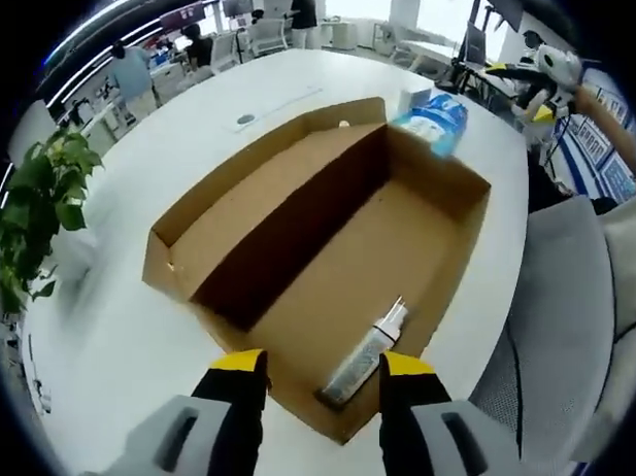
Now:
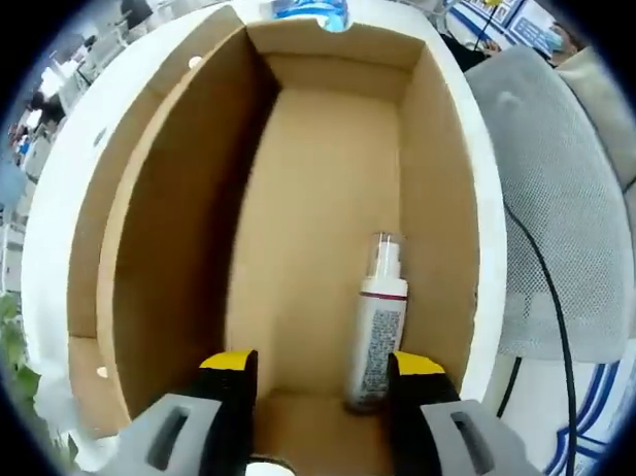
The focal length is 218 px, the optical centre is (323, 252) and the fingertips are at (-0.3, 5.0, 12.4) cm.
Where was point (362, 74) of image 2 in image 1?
[443, 192]
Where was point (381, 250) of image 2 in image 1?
[396, 307]
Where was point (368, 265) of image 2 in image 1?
[384, 312]
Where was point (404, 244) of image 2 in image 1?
[411, 312]
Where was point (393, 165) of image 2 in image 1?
[433, 263]
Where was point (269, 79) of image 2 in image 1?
[385, 166]
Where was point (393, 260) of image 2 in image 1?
[400, 316]
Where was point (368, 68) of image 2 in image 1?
[448, 190]
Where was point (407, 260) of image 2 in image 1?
[408, 321]
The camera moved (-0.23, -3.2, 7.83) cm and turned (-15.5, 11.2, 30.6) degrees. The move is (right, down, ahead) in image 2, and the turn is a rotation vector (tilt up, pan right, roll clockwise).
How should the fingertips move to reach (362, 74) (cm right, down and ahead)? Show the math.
Same point in image 1: (443, 192)
Lens distortion: too large to triangulate
Estimated depth ≈ 15.1 cm
Right of the camera ≈ 3.6 cm
Down from the camera ≈ -16.8 cm
From the fingertips = (right, down, depth) - fingertips = (3.6, -16.8, 15.1) - (-0.3, 5.0, 12.4) = (3.9, -21.8, 2.7) cm
Between the fingers? no
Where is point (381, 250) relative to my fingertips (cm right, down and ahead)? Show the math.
Same point in image 1: (396, 307)
Lens distortion: small
Corrected for the turn = (396, 307) rotated by (15.5, -11.2, -30.6) degrees = (354, 217)
Shift in y = 217 - 250 = -33 px
Pixels from centre = 217 - 252 = -35 px
Depth = (focal length · move down - pixels from centre · move ahead) / shift = (218 · (-3.2) - (-35) · 7.83) / (-33) = (-697.6 - (-274.05)) / (-33) = -423.55 / (-33) = 12.8 cm
Right of the camera = (x - centre x) · depth / focal length = (381 - 323) · 12.8 / 218 = 3.4 cm
Down from the camera = (y - centre y) · depth / focal length = (250 - 252) · 12.8 / 218 = -0.1 cm
From the fingertips = (right, down, depth) - fingertips = (3.4, -0.1, 12.8) - (-0.3, 5.0, 12.4) = (3.7, -5.1, 0.4) cm
Between the fingers? no
